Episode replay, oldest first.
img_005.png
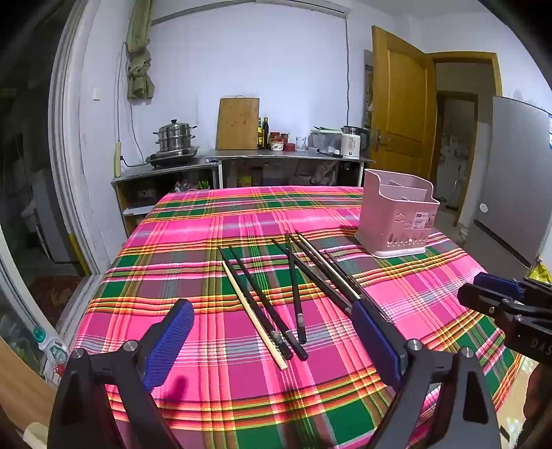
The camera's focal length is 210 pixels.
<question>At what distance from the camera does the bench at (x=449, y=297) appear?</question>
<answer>Approximately 251 mm</answer>
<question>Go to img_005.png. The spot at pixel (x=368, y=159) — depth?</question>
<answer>Approximately 1397 mm</answer>
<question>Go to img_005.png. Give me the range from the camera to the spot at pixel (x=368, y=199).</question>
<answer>Approximately 361 mm</answer>
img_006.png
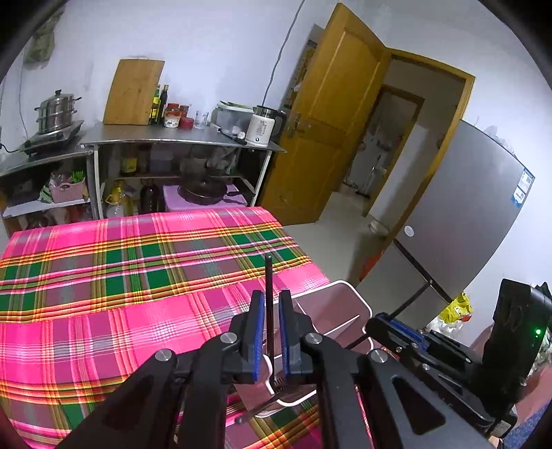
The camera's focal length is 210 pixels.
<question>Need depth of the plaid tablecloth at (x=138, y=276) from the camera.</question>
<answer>Approximately 307 mm</answer>
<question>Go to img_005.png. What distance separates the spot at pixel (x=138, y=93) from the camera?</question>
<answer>Approximately 1098 mm</answer>
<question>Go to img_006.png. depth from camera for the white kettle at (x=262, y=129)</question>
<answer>Approximately 1096 mm</answer>
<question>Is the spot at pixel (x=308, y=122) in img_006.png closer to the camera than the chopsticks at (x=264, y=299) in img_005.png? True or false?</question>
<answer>False</answer>
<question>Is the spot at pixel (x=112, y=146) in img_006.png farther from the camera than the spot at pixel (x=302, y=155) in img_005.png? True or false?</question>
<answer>False</answer>
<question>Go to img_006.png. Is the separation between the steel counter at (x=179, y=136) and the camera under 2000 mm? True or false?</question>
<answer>True</answer>
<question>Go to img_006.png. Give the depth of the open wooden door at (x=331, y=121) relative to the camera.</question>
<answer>Approximately 1409 mm</answer>
